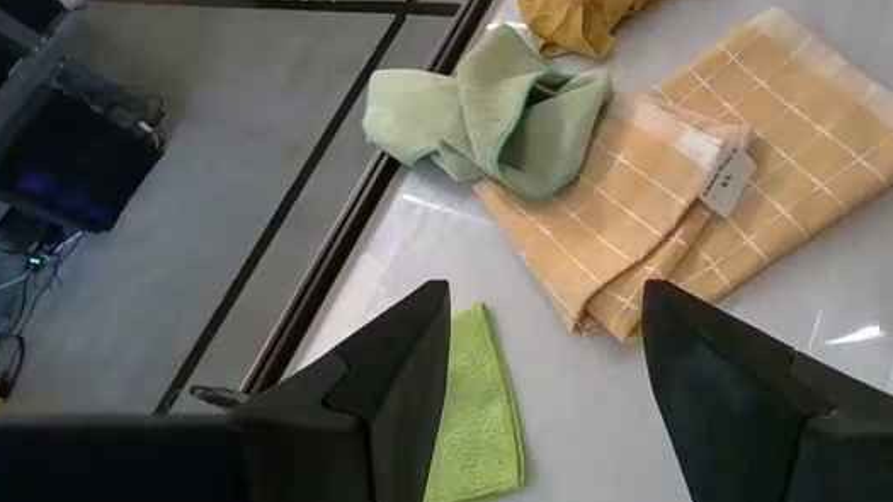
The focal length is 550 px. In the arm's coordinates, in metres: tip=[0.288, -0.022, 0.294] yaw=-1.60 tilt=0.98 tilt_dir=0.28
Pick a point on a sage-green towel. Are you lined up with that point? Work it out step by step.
Sage-green towel: pixel (495, 121)
Going straight down, the gripper lands at: (725, 481)
Offset right in the picture ≈ -0.122 m
Offset up in the picture ≈ 0.278 m
Picture right, in the arm's axes = (cos(yaw), sin(yaw)) = (cos(-1.60), sin(-1.60)) = (-0.029, -1.000)
Picture up, in the arm's axes = (-sin(yaw), cos(yaw)) = (1.000, -0.029)
Move = offset right * picture right + offset up * picture up = -0.122 * (-0.029, -1.000) + 0.278 * (1.000, -0.029) = (0.282, 0.114) m
New position = tip + move = (0.288, -0.022) + (0.282, 0.114) = (0.570, 0.092) m
Length of the move = sqrt(0.282^2 + 0.114^2) = 0.304 m
Lined up (within 0.02 m)? 0.304 >= 0.02, so no
